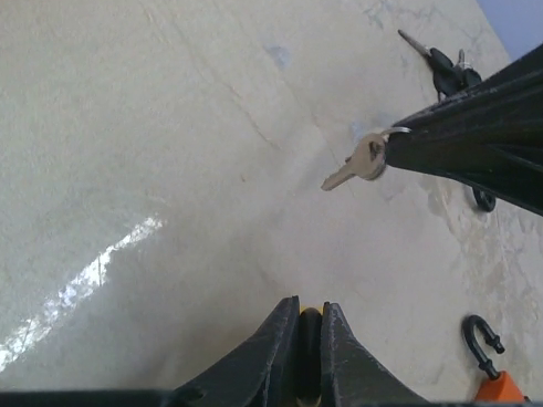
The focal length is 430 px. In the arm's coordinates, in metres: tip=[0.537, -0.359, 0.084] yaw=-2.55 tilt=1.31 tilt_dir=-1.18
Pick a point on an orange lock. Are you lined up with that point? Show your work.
Orange lock: at (500, 389)
Where the gripper would land if lowered straight down: (310, 310)
Offset right in the image ≈ 0.190 m
Offset up in the image ≈ -0.015 m
Image right, in the arm's axes = (cos(yaw), sin(yaw)) = (cos(-2.55), sin(-2.55)) = (-0.830, -0.558)
Image up, in the arm's axes = (-sin(yaw), cos(yaw)) = (0.558, -0.830)
Move = offset right × image right + offset up × image up = 0.190 × (-0.830, -0.558) + (-0.015) × (0.558, -0.830) = (-0.166, -0.094) m
Goal = tip + move = (0.537, -0.359) + (-0.166, -0.094) = (0.371, -0.453) m
Distance to move = √((-0.166)² + (-0.094)²) = 0.191 m
Lined up (within 0.02 m)? 0.191 ≥ 0.02, so no
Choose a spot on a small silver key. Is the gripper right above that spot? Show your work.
Small silver key: at (365, 164)
Where the gripper would land if lowered straight down: (310, 310)
Offset right in the image ≈ 0.018 m
Offset up in the image ≈ 0.061 m
Image right, in the arm's axes = (cos(yaw), sin(yaw)) = (cos(-2.55), sin(-2.55)) = (-0.830, -0.558)
Image up, in the arm's axes = (-sin(yaw), cos(yaw)) = (0.558, -0.830)
Move = offset right × image right + offset up × image up = 0.018 × (-0.830, -0.558) + 0.061 × (0.558, -0.830) = (0.019, -0.061) m
Goal = tip + move = (0.537, -0.359) + (0.019, -0.061) = (0.556, -0.420) m
Distance to move = √(0.019² + (-0.061)²) = 0.064 m
Lined up (within 0.02 m)? 0.064 ≥ 0.02, so no
